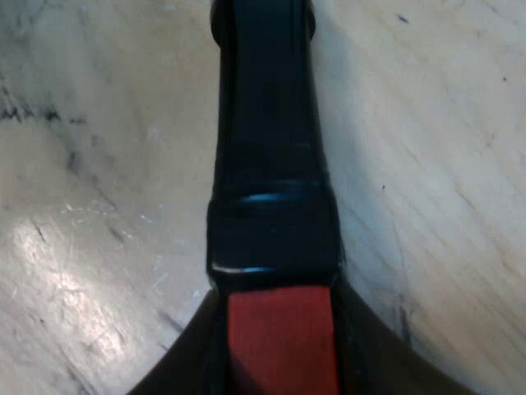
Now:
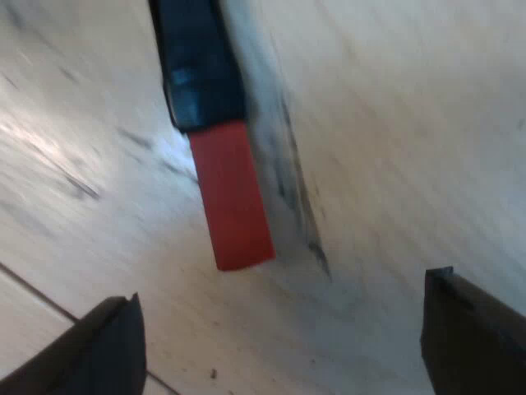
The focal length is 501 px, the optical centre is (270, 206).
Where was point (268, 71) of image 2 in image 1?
[384, 264]
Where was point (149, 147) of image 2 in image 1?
hidden
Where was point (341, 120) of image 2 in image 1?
[489, 352]
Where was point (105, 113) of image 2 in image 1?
[151, 290]
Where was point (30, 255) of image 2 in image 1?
out of view
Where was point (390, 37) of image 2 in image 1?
out of view
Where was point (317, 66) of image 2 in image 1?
[456, 268]
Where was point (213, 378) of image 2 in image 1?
out of view
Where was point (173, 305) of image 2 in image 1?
out of view
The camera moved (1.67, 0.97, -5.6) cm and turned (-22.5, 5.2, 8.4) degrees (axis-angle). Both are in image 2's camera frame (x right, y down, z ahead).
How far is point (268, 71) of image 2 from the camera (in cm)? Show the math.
Same point in image 1: (384, 264)
Lens distortion: small
Corrected for the turn = (384, 264) rotated by (22.5, -5.2, -8.4) degrees = (333, 50)
Shift in x = 333 - 268 = 65 px
Pixels from centre = 333 - 270 = 63 px
Depth = (focal length * move right - pixels from centre * move ahead) / shift = (501 * 1.67 - 63 * (-5.6)) / 65 = (836.67 - (-352.8)) / 65 = 1189.47 / 65 = 18.3 cm
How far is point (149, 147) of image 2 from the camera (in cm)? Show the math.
Same point in image 1: hidden, so can't triangulate
Depth ≈ 18.8 cm
